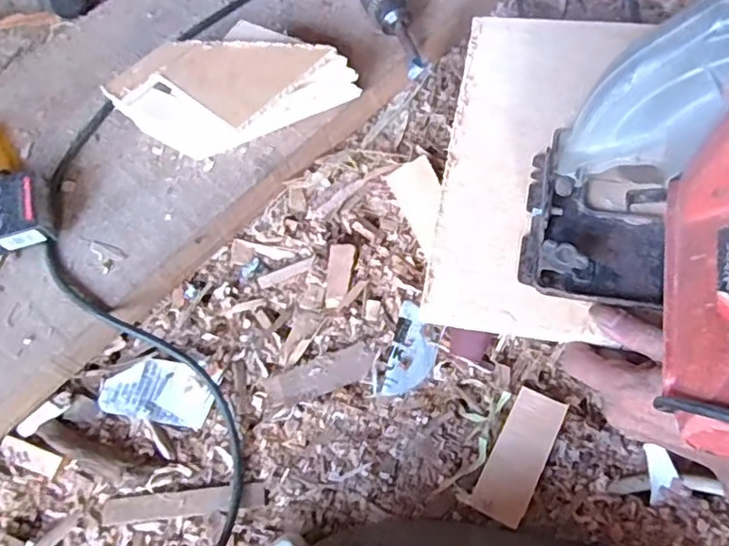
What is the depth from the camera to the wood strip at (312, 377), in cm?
46.8
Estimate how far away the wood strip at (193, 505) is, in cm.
44.3
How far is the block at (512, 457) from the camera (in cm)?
43.0
